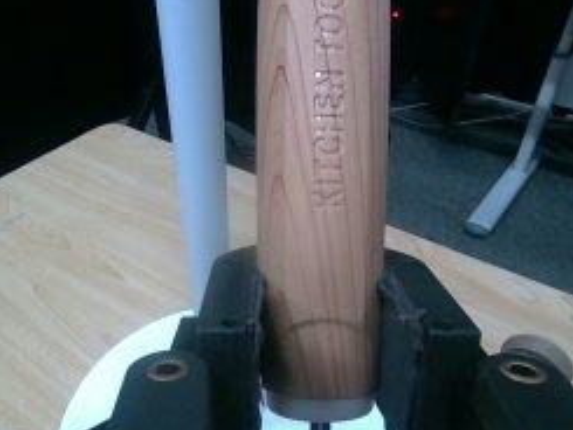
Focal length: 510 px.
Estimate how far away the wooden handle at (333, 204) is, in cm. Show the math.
Actual span: about 2.3 cm
Edges: (258, 204), (382, 204)
Span in pixels = 382 - 258 = 124 px
Distance from the camera = focal length * actual span / span in pixels = 510 * 2.3 / 124 = 9.5 cm
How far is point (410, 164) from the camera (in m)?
1.69
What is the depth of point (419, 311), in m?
0.08
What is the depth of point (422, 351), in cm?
7.5
